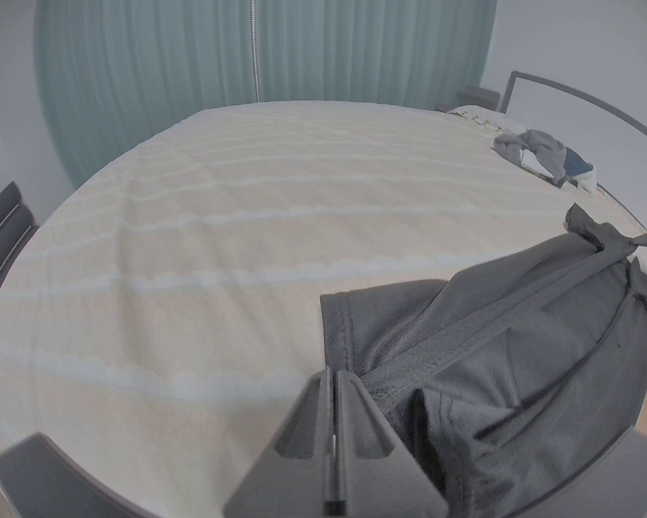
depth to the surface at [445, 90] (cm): 127.1
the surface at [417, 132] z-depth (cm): 50.2
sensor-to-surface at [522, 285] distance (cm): 13.5
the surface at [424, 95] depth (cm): 128.6
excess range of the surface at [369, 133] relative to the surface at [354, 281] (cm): 28.8
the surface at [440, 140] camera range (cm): 46.5
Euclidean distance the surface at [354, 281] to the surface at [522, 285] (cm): 14.6
